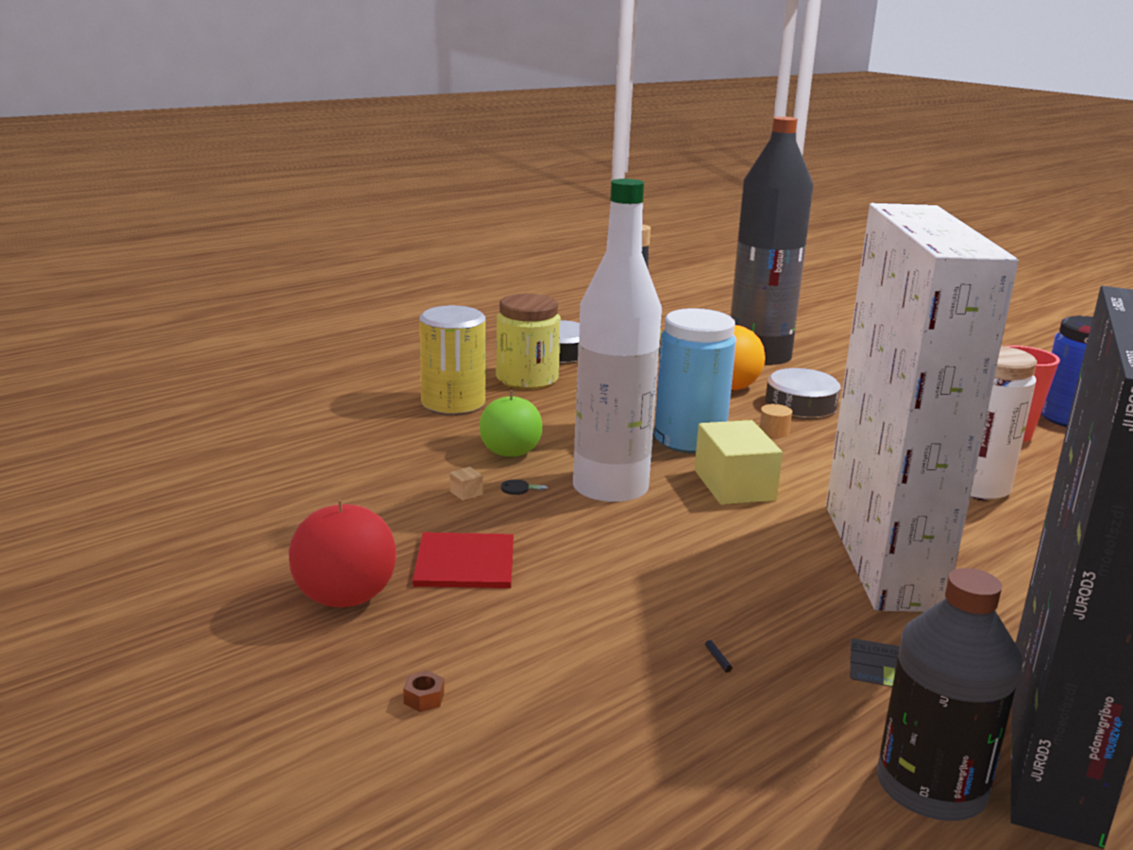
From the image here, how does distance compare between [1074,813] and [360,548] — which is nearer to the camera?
[1074,813]

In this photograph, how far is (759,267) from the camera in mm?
1365

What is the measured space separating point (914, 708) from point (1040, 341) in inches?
41.82

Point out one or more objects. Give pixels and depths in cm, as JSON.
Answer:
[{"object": "cylinder", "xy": [775, 420], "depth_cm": 118.6}]

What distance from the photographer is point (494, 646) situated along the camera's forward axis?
2.661ft

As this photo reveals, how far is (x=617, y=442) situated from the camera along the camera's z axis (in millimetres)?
1012

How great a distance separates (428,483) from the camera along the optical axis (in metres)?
1.061

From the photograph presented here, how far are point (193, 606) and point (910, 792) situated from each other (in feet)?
1.797

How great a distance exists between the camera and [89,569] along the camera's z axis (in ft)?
2.928

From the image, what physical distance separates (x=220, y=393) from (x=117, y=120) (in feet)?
7.753

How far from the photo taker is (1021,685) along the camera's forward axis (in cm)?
73.4

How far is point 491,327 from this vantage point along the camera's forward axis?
4.990ft

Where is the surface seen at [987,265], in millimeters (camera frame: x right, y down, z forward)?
(299, -113, 760)

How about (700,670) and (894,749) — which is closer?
(894,749)

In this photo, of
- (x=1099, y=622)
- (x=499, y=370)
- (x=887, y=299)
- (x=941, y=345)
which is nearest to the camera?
(x=1099, y=622)

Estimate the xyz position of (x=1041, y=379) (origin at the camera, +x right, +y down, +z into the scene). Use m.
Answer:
(0.520, -0.050, 1.169)

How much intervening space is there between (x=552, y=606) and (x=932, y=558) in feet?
1.005

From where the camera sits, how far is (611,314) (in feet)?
3.166
